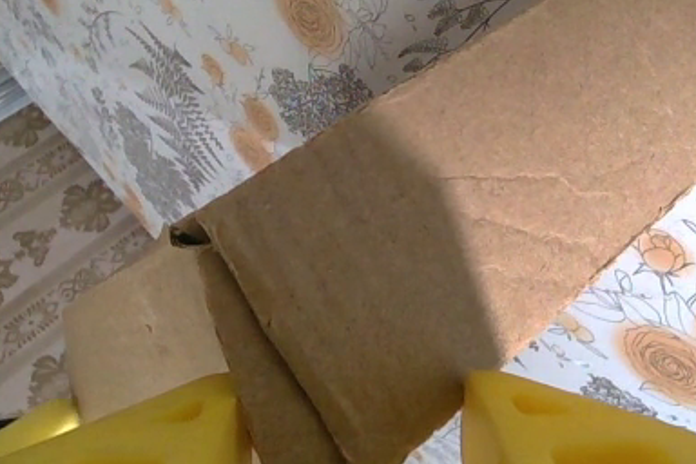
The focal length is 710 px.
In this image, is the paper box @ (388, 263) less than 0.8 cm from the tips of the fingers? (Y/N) N
